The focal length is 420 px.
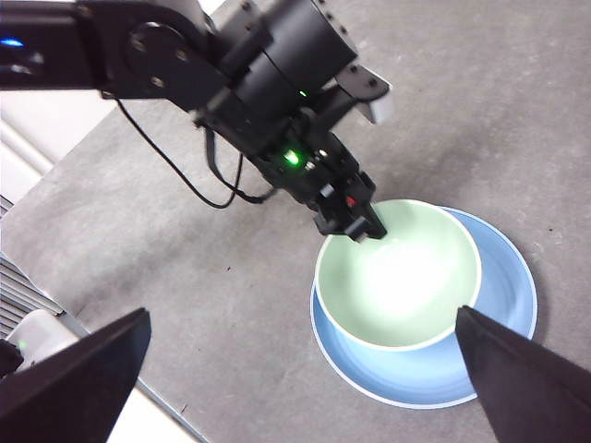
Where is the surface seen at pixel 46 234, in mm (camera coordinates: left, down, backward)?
(401, 23, -656)

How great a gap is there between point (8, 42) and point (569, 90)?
539mm

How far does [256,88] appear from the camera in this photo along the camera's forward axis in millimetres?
269

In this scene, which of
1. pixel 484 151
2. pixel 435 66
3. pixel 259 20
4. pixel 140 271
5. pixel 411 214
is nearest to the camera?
pixel 259 20

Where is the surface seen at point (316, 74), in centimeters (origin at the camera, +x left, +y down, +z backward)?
(-0.9, -9.3, -26.6)

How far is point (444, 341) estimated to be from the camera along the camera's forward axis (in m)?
0.370

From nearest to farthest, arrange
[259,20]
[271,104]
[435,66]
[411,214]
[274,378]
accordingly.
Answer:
[259,20] < [271,104] < [411,214] < [274,378] < [435,66]

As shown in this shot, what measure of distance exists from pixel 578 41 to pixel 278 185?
18.12 inches

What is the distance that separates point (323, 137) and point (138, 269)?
0.361 m

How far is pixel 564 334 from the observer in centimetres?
34.9

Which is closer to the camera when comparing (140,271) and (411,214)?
(411,214)

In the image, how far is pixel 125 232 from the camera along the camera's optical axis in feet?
1.967

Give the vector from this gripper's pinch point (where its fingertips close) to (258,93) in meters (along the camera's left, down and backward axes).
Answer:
(0.030, -0.112, -0.148)

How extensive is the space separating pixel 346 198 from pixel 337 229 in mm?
29

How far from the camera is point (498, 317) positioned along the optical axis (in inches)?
14.51

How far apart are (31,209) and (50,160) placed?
0.765 meters

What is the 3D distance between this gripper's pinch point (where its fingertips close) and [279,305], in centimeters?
33.3

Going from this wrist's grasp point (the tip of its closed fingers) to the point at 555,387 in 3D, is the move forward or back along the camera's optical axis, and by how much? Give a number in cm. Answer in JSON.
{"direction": "back", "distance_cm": 4.3}

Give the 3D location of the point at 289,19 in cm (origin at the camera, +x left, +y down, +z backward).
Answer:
(0.8, -11.9, -24.7)

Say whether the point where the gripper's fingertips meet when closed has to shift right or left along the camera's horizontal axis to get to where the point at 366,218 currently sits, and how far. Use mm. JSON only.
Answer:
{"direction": "right", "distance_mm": 53}

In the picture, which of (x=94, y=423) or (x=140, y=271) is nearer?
(x=94, y=423)

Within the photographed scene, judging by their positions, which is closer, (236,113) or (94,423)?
(94,423)

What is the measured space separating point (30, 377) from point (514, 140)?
50.2 cm

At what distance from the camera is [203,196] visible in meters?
0.589

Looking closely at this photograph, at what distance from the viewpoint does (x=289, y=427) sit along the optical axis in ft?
1.237

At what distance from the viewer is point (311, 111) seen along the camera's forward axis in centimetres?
29.1

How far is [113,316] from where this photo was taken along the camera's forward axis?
51.8 cm
